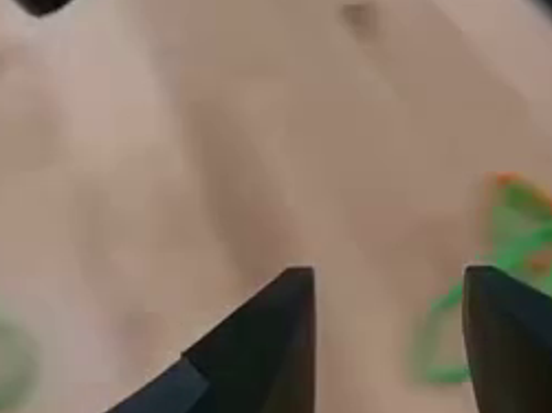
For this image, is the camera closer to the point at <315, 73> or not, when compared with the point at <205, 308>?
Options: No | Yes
No
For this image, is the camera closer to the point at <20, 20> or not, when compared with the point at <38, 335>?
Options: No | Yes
No
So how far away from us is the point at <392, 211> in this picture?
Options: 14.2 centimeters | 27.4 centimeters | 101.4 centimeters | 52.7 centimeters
27.4 centimeters
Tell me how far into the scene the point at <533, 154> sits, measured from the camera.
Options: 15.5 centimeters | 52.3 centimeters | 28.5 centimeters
28.5 centimeters
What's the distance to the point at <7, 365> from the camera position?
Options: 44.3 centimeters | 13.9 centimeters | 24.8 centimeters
24.8 centimeters
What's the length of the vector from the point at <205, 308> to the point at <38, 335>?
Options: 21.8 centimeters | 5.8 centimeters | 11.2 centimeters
5.8 centimeters
